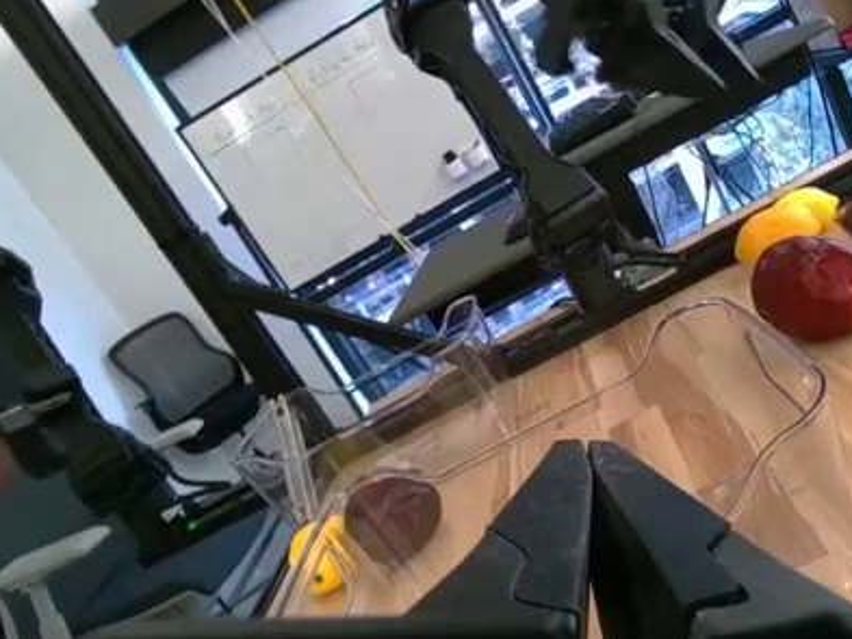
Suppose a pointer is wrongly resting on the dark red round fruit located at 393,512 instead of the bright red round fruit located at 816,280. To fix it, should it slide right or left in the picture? Right.
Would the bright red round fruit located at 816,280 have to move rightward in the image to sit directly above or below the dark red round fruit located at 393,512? No.
